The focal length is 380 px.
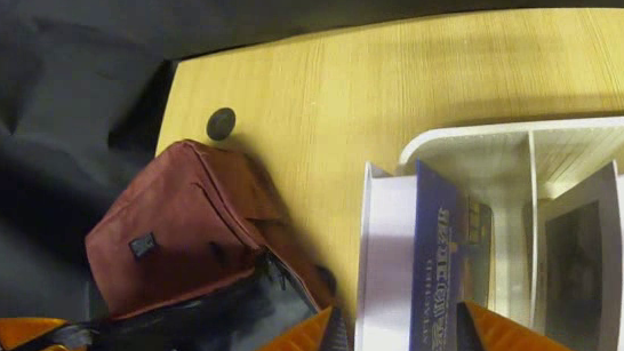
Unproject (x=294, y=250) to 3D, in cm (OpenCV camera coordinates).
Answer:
(-2.2, 9.5, 40.1)

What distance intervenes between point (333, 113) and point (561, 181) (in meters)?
0.294

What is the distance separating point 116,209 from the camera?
435mm

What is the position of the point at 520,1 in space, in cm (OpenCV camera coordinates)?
(23.3, -23.0, 33.0)

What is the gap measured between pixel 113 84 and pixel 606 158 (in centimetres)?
71.2

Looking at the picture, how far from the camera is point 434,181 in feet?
0.618

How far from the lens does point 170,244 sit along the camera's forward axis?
0.407m

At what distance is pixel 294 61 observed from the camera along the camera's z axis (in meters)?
0.525

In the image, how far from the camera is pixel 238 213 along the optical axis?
0.360 m

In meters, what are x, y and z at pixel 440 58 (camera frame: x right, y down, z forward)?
(0.159, -0.168, 0.422)

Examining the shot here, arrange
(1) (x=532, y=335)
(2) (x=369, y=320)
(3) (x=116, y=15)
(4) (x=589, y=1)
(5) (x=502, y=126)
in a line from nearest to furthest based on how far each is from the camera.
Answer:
(1) (x=532, y=335), (2) (x=369, y=320), (5) (x=502, y=126), (4) (x=589, y=1), (3) (x=116, y=15)

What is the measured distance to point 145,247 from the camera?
1.372ft

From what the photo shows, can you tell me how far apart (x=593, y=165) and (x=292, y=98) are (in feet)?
1.288

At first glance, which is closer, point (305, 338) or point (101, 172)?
point (305, 338)

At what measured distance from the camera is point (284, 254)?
14.95 inches

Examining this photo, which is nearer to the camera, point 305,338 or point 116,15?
point 305,338

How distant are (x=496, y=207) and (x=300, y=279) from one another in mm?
215

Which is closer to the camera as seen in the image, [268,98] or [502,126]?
[502,126]

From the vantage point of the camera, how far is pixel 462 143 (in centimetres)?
21.6

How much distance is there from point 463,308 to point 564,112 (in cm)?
33.4

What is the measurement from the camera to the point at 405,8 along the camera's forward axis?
0.387 m

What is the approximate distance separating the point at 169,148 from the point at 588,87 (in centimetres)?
50.1

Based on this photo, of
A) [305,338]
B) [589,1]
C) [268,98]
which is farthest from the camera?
[268,98]
